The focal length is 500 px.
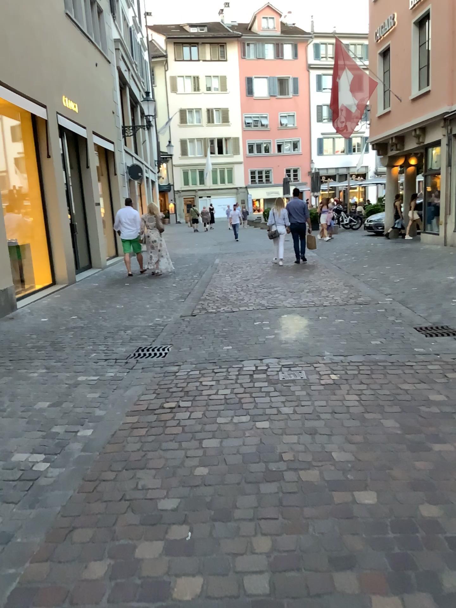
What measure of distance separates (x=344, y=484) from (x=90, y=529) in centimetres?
118

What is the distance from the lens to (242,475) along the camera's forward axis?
2.56 m

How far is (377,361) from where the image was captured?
14.0 feet

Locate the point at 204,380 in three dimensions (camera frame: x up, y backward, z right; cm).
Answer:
(-67, -407, -18)

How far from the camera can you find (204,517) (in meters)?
2.22

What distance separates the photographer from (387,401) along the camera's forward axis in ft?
11.0

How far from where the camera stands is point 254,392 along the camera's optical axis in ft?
12.2

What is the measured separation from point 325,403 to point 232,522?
55.3 inches

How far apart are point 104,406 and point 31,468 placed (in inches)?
34.4

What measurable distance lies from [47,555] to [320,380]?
2364 millimetres

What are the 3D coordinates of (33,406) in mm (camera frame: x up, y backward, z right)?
(-802, -3707, -1428)

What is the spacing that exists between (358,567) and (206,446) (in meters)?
1.24

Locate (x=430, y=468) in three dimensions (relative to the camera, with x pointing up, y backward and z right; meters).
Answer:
(-0.84, -2.48, 1.00)

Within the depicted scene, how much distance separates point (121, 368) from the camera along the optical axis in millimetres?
4512

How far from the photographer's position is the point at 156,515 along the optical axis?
2.28 meters

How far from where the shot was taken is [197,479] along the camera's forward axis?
2547mm

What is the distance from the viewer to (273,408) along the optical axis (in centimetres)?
338
